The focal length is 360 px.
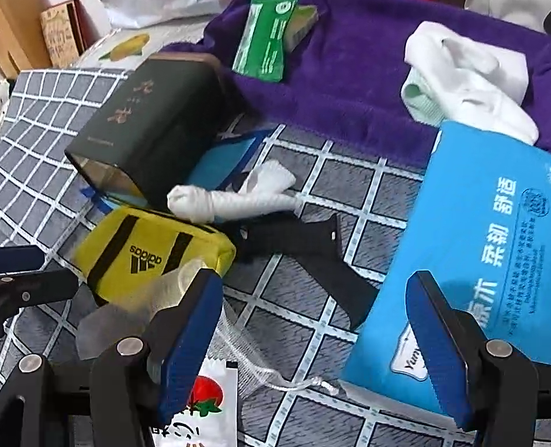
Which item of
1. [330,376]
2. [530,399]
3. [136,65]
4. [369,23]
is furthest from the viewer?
[136,65]

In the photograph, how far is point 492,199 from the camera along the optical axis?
0.149m

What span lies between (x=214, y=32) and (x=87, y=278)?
26.0 centimetres

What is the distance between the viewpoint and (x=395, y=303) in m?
0.139

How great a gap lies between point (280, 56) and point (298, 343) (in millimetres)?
249

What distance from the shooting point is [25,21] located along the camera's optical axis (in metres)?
0.660

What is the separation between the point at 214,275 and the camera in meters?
0.117

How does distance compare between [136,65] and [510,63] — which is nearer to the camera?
[510,63]

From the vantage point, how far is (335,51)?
324 millimetres

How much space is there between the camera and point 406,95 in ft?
0.779

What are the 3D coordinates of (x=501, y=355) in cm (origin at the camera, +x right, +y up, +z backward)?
(5.2, -3.3, -6.9)

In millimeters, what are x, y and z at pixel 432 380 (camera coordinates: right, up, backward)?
(41, -44, -85)

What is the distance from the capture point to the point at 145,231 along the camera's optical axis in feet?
0.734

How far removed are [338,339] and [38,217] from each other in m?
0.276

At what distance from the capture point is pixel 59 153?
1.077 feet

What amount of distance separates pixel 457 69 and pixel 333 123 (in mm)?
108

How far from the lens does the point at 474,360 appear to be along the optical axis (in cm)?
7.0

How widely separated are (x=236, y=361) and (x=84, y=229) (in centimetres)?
17.4

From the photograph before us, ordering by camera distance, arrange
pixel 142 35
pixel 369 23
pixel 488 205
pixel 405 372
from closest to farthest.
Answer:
1. pixel 405 372
2. pixel 488 205
3. pixel 369 23
4. pixel 142 35

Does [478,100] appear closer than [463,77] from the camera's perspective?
Yes

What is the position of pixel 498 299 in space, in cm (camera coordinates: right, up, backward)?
(8.9, -3.4, -12.4)

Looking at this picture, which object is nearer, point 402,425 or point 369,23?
point 402,425

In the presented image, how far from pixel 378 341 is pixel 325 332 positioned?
65mm
